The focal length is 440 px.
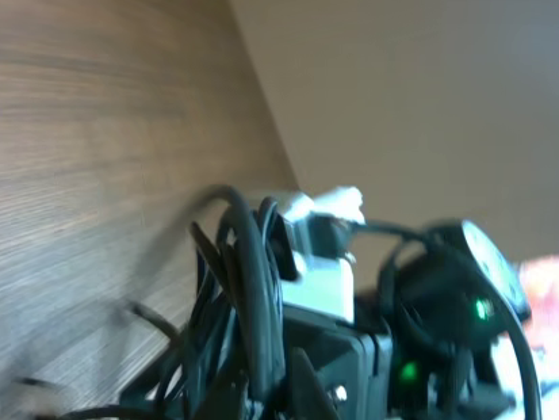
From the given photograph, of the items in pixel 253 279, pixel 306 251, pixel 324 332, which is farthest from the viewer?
pixel 306 251

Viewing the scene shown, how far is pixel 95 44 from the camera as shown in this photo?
46.8 centimetres

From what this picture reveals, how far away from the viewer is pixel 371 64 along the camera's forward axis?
86.3 cm

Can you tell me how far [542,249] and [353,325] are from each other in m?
0.807

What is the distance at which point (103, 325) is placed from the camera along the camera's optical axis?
370mm

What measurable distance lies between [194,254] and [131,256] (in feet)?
0.356

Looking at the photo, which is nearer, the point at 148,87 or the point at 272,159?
the point at 148,87

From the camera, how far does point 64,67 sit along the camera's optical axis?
0.415 meters

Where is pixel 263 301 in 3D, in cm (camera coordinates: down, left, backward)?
(1.9, 0.3, -9.0)

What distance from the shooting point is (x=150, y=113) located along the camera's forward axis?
52.6 cm

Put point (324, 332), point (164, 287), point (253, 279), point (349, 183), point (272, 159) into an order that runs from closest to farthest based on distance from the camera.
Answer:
point (253, 279) → point (324, 332) → point (164, 287) → point (272, 159) → point (349, 183)

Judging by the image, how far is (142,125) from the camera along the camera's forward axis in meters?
0.504

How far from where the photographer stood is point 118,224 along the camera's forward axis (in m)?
0.423

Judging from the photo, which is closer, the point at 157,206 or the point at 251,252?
the point at 251,252

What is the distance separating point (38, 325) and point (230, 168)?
1.354 feet

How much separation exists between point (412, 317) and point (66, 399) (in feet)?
0.835

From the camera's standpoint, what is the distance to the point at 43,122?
37.3 centimetres

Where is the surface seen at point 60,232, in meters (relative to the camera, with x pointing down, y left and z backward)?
(0.018, 0.181, -0.357)

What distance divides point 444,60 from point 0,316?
31.85 inches

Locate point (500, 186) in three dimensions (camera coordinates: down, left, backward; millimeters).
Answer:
(-46, -428, -856)

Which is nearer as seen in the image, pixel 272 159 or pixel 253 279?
pixel 253 279

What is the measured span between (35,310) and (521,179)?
0.840 metres

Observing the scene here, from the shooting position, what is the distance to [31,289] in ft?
1.047
